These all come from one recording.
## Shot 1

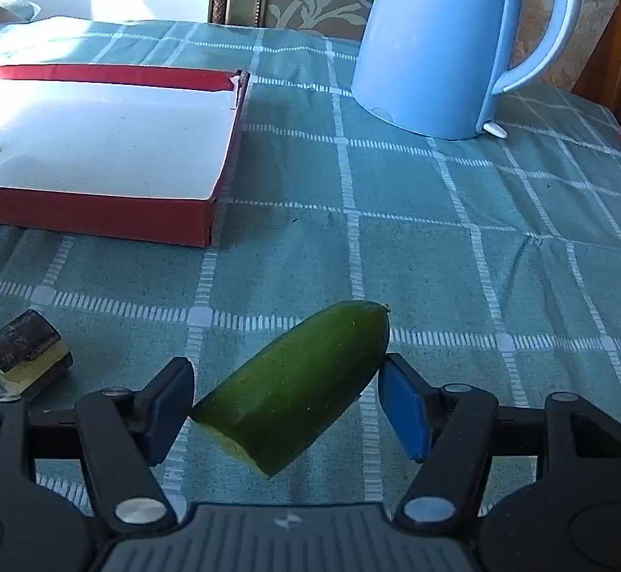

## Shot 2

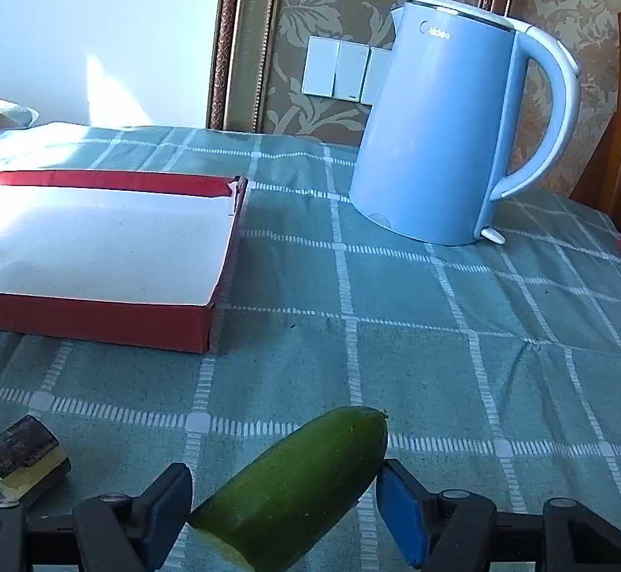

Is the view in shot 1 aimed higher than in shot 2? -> No.
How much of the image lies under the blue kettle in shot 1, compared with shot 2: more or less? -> More.
